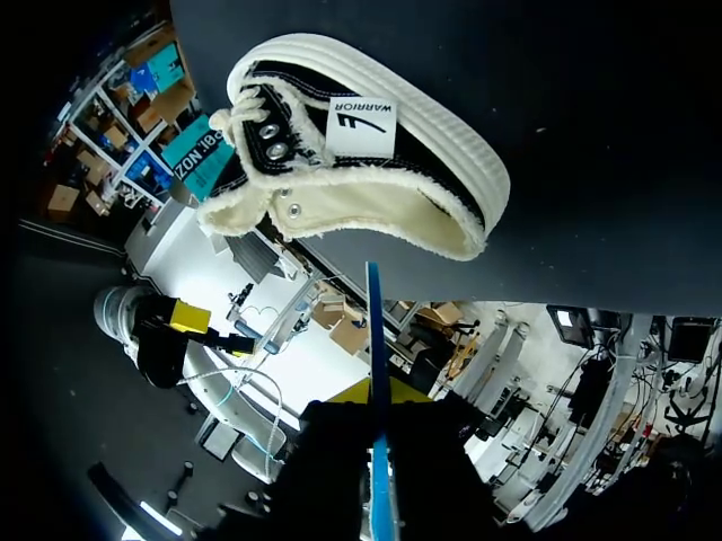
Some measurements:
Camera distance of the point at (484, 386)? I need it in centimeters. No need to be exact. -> 161 centimeters.
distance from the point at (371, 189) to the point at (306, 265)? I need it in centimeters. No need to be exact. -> 138 centimeters.
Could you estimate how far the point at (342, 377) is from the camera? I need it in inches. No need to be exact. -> 124 inches.
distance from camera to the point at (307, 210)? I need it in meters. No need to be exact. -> 0.17 meters.
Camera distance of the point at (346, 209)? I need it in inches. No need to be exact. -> 7 inches.
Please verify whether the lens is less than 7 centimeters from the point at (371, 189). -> Nope.
